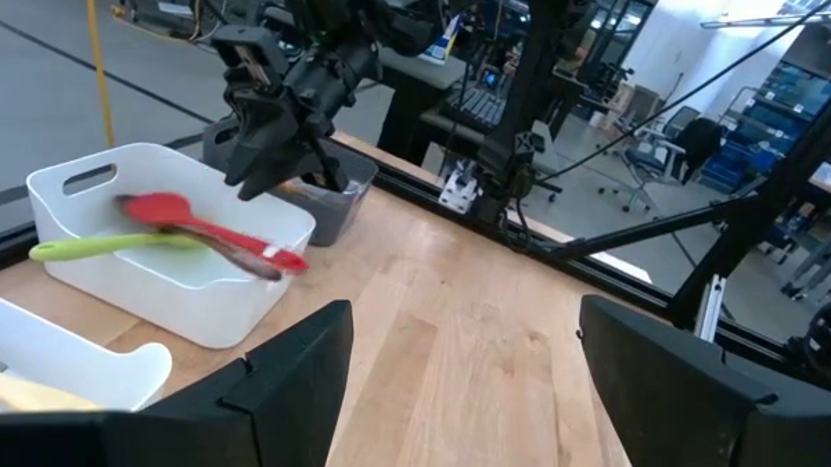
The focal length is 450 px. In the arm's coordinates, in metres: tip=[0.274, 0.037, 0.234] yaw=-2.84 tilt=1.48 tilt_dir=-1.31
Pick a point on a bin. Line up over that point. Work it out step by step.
Bin: at (238, 306)
Going straight down, the gripper lands: below the picture
Error right in the picture ≈ -0.092 m
Error up in the picture ≈ 0.194 m
Picture right, in the arm's axes = (cos(yaw), sin(yaw)) = (cos(-2.84), sin(-2.84)) = (-0.955, -0.297)
Picture up, in the arm's axes = (-sin(yaw), cos(yaw)) = (0.297, -0.955)
Move = error right × picture right + error up × picture up = -0.092 × (-0.955, -0.297) + 0.194 × (0.297, -0.955) = (0.145, -0.158) m
New position = tip + move = (0.274, 0.037) + (0.145, -0.158) = (0.419, -0.121) m
Distance to move = √(0.145² + (-0.158)²) = 0.214 m
Already lined up (within 0.02 m)? 0.214 ≥ 0.02, so no
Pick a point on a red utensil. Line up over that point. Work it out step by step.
Red utensil: at (233, 239)
Going straight down, the gripper lands: below the picture
Error right in the picture ≈ -0.115 m
Error up in the picture ≈ 0.224 m
Picture right, in the arm's axes = (cos(yaw), sin(yaw)) = (cos(-2.84), sin(-2.84)) = (-0.955, -0.297)
Picture up, in the arm's axes = (-sin(yaw), cos(yaw)) = (0.297, -0.955)
Move = error right × picture right + error up × picture up = -0.115 × (-0.955, -0.297) + 0.224 × (0.297, -0.955) = (0.176, -0.180) m
New position = tip + move = (0.274, 0.037) + (0.176, -0.180) = (0.450, -0.143) m
Distance to move = √(0.176² + (-0.180)²) = 0.252 m
Already lined up (within 0.02 m)? 0.252 ≥ 0.02, so no
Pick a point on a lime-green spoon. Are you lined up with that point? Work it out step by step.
Lime-green spoon: at (99, 245)
Going straight down, the gripper lands: below the picture
Error right in the picture ≈ -0.195 m
Error up in the picture ≈ 0.189 m
Picture right, in the arm's axes = (cos(yaw), sin(yaw)) = (cos(-2.84), sin(-2.84)) = (-0.955, -0.297)
Picture up, in the arm's axes = (-sin(yaw), cos(yaw)) = (0.297, -0.955)
Move = error right × picture right + error up × picture up = -0.195 × (-0.955, -0.297) + 0.189 × (0.297, -0.955) = (0.242, -0.123) m
New position = tip + move = (0.274, 0.037) + (0.242, -0.123) = (0.516, -0.086) m
Distance to move = √(0.242² + (-0.123)²) = 0.271 m
Lined up (within 0.02 m)? 0.271 ≥ 0.02, so no
